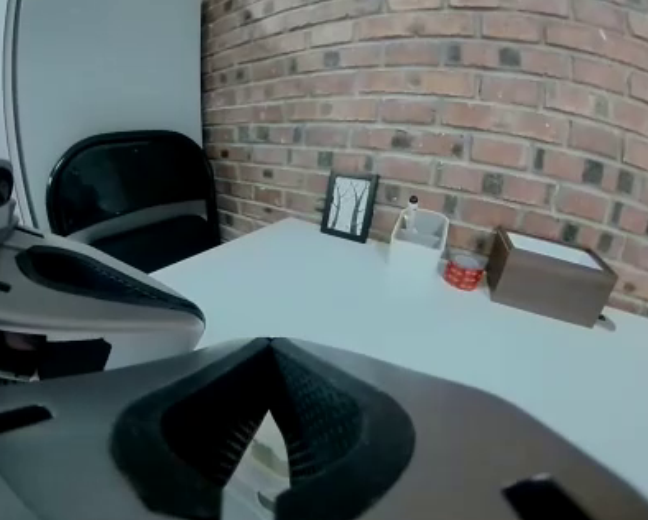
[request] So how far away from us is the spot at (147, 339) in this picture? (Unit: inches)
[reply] 3.3 inches.
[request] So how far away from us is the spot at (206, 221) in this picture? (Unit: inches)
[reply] 26.6 inches.
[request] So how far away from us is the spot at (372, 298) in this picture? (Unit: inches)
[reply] 15.1 inches.
